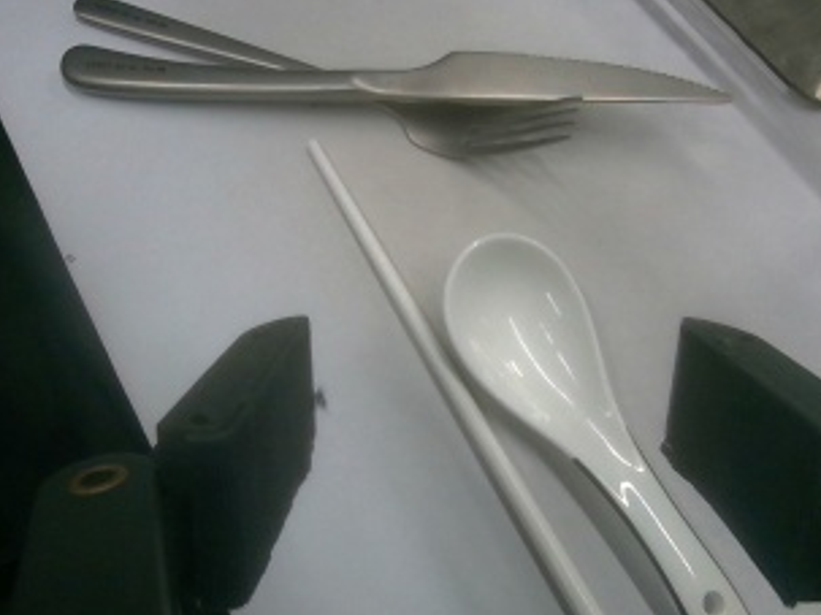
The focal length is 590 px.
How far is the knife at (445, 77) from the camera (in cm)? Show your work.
True size ~ 21.7 cm
Edge pixels: (63, 72), (692, 81)
Apparent size = sqrt((692 - 63)**2 + (81 - 72)**2) = 629 px
Depth = focal length * true size / apparent size = 590 * 21.7 / 629 = 20.4 cm
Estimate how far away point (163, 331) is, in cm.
17.9
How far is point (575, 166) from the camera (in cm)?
21.1
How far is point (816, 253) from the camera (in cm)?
20.6
